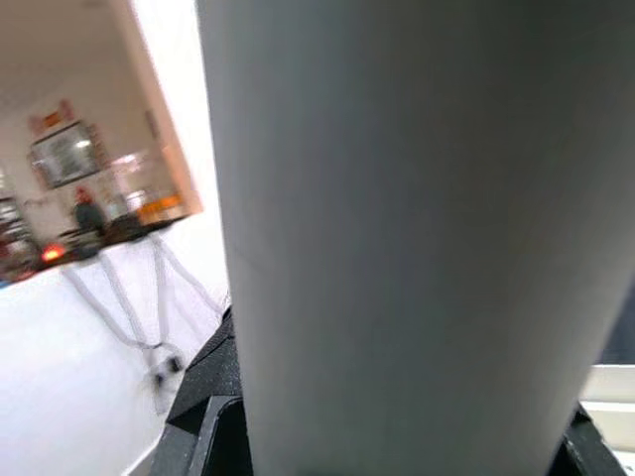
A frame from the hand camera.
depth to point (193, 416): 6.8cm.
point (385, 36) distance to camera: 4.4cm.
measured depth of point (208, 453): 6.1cm.
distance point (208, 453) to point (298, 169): 4.6cm.
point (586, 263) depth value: 5.0cm.
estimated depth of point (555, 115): 4.3cm.
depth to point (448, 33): 4.2cm.
